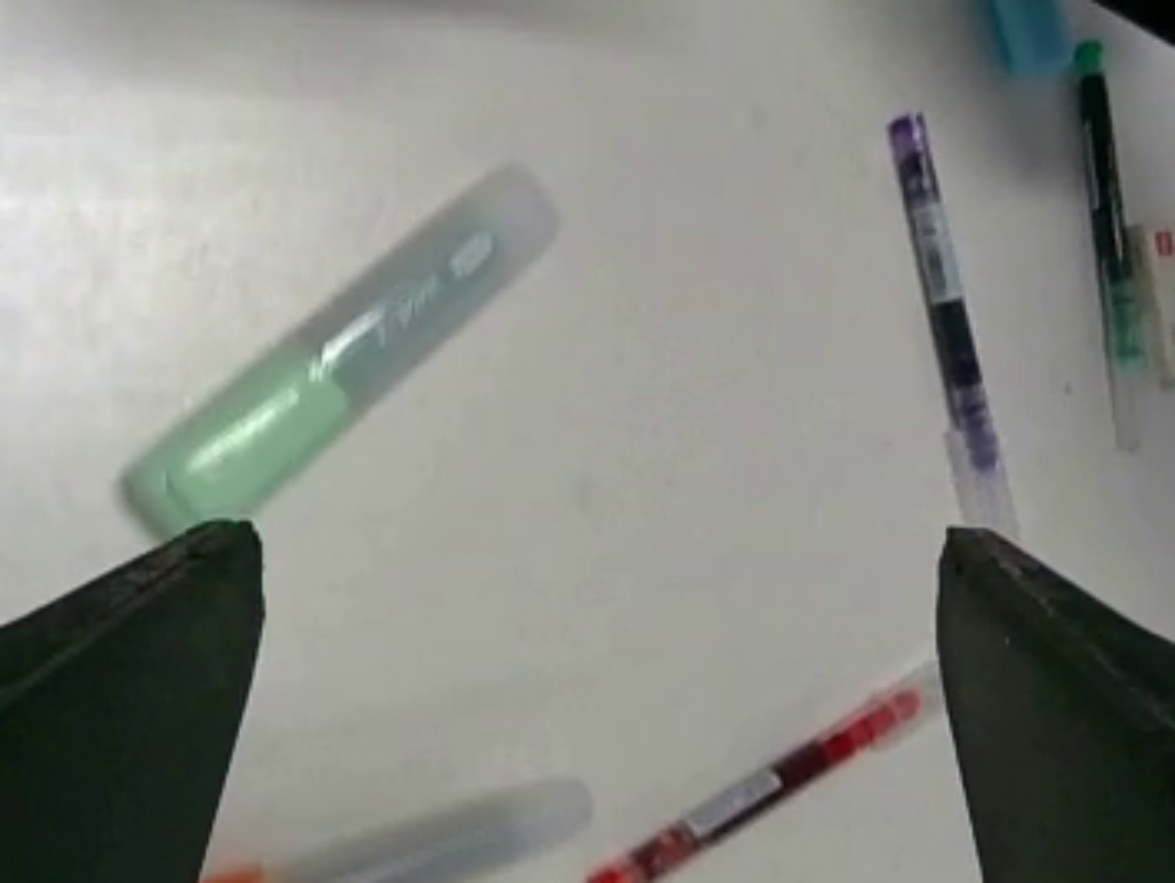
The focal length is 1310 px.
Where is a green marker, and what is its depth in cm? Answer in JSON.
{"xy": [340, 400], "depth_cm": 27.8}
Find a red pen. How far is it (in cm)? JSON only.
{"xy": [765, 788], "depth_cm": 34.3}
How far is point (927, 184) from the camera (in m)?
0.399
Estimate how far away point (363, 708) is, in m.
0.291
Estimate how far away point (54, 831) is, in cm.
10.0
